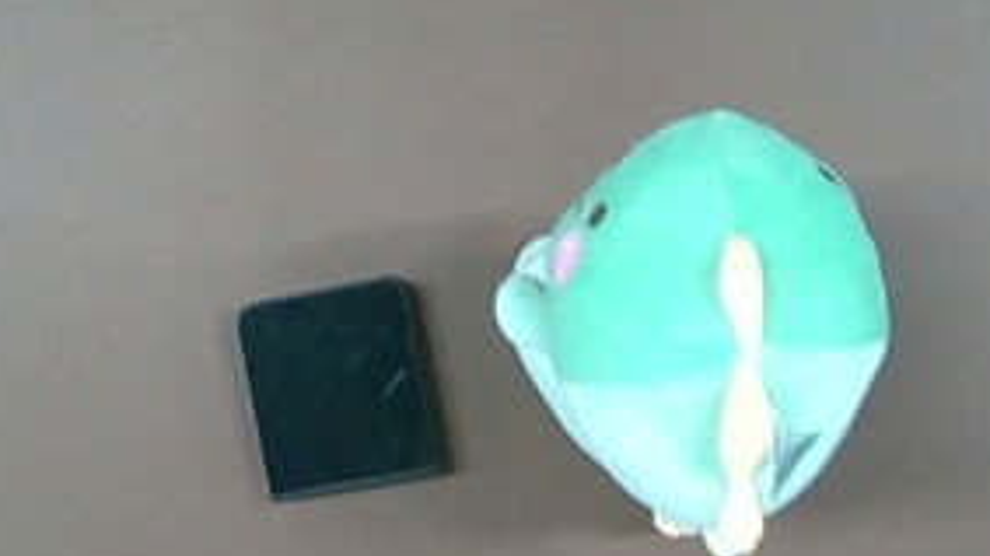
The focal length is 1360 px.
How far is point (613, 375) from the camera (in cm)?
39.9
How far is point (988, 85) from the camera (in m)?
0.540
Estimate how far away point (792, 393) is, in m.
0.382
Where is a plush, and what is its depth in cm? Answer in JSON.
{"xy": [694, 319], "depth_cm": 38.2}
